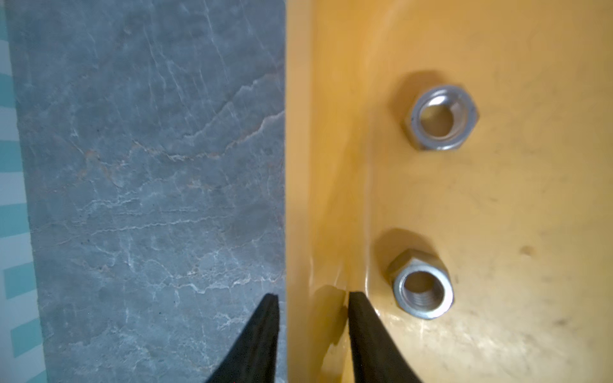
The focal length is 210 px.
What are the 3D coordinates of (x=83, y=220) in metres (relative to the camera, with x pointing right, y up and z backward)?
(-0.173, -0.025, -0.164)

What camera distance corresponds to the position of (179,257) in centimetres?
14.3

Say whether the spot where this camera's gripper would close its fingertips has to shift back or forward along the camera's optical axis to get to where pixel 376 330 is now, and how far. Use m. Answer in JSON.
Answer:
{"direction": "back", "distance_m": 0.025}

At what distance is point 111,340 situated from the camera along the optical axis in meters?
0.168

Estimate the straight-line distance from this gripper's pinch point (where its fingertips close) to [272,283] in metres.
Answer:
0.038

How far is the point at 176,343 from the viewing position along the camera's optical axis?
0.151m

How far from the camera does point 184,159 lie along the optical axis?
135 millimetres

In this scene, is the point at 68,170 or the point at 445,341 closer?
the point at 445,341

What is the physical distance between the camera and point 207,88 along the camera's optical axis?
0.415 feet

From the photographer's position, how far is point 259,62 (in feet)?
0.383

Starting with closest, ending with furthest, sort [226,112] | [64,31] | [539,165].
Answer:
1. [539,165]
2. [226,112]
3. [64,31]

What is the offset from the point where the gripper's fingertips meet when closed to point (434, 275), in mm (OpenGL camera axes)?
(56, 13, -1)

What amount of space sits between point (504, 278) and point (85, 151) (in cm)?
26.9

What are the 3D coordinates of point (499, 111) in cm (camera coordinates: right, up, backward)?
(8.3, 3.0, -9.3)

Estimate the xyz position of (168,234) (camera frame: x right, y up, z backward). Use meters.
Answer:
(-0.095, -0.031, -0.144)

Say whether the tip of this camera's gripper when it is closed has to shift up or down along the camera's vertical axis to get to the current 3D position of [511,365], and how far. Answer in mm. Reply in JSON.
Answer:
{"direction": "down", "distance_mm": 30}

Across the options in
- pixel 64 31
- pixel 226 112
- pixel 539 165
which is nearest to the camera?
pixel 539 165

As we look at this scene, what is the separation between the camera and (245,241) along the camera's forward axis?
0.423ft

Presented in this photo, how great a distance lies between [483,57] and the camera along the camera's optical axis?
0.307 feet

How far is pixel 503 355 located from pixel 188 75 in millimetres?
218

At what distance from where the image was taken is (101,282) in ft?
0.543

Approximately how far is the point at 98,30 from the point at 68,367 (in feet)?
0.848

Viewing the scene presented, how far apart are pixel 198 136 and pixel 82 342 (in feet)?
0.655

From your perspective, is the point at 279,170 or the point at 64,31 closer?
the point at 279,170

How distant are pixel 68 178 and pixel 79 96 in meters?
0.060

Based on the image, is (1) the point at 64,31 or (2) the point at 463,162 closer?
(2) the point at 463,162

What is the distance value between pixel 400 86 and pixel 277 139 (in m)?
0.066
